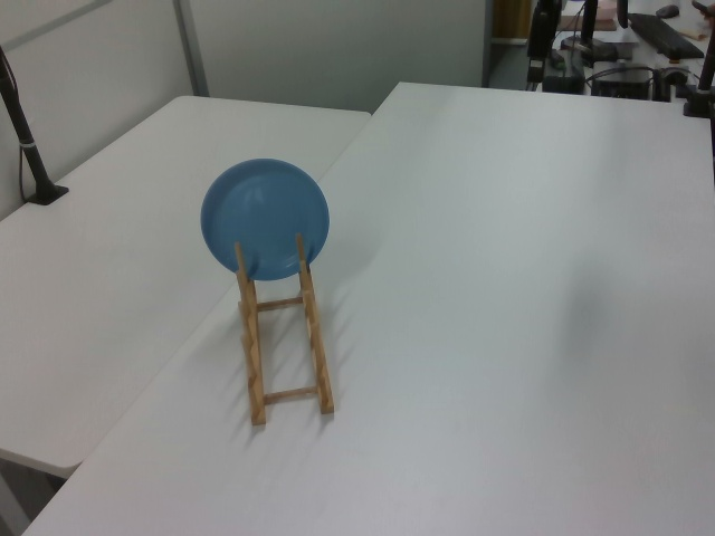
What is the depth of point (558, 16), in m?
0.949
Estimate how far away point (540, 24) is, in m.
0.917
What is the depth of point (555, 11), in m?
0.950
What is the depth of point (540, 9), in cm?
93.4
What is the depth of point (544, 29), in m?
0.918
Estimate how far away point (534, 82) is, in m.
0.989
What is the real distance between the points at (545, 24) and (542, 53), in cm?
3.9
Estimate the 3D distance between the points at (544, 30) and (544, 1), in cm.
4.3
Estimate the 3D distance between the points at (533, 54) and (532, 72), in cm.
3.7
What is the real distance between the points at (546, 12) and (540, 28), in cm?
2.8
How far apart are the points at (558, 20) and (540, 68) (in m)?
0.067
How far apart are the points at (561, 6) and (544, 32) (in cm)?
8.1
